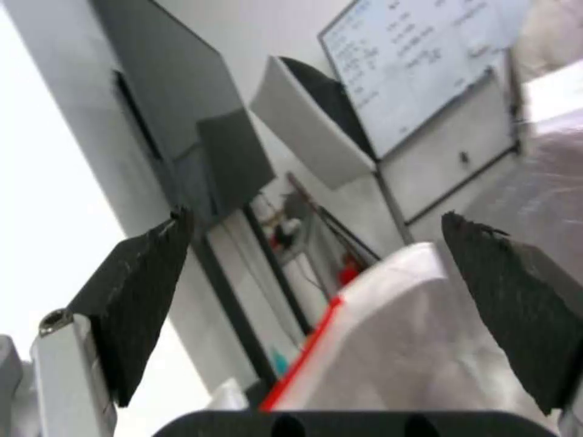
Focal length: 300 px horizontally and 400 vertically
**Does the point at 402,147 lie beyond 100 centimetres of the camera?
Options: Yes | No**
Yes

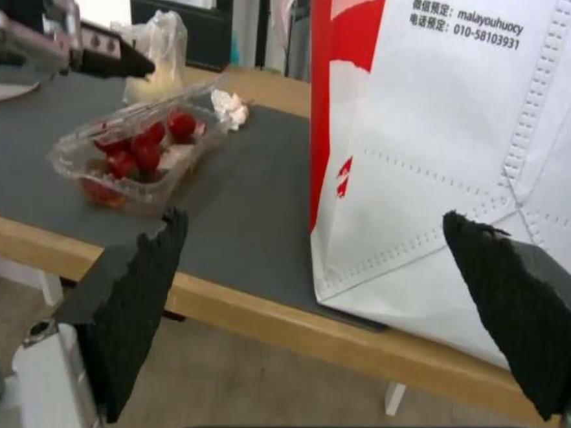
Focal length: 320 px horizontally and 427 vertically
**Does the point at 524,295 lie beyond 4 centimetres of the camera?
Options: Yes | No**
Yes

